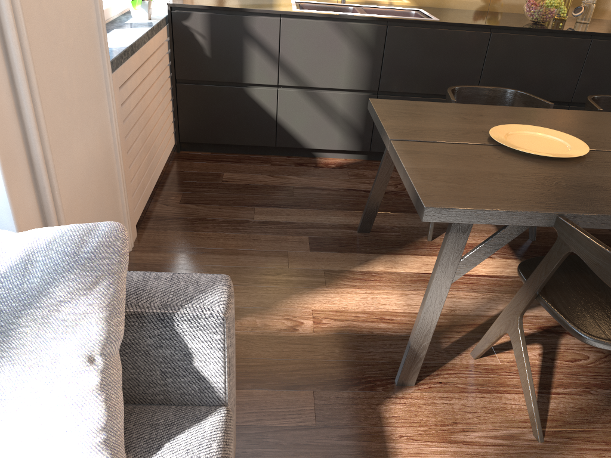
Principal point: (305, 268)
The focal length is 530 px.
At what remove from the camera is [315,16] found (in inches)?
121

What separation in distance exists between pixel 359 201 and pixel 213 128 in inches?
43.3

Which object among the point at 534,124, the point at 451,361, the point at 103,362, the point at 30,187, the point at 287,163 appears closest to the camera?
the point at 103,362

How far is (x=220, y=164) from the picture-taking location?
336 centimetres

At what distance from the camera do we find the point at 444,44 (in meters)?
3.17

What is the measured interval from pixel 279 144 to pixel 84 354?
2741 millimetres

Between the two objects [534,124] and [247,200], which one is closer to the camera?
[534,124]

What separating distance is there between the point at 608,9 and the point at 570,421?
11.0ft

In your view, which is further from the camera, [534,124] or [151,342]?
[534,124]

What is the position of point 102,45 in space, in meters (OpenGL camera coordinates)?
(-0.75, 0.82, -1.94)

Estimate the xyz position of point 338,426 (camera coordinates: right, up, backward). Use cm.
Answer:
(10, -49, -165)

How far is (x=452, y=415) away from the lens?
1719 mm

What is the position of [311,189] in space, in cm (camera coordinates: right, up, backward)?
(3, 47, -313)

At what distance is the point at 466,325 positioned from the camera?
6.97 feet

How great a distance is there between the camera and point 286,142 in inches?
137

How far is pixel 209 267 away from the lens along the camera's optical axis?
92.8 inches

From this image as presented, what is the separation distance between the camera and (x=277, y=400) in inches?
67.9

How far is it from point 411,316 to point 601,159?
0.90 m

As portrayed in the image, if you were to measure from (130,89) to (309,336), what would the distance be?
4.47 feet

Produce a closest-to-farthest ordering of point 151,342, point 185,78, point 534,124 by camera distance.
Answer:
point 151,342, point 534,124, point 185,78

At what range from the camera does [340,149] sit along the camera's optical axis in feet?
11.5

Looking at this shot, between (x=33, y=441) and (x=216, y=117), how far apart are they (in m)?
2.77

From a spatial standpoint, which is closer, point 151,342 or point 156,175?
point 151,342
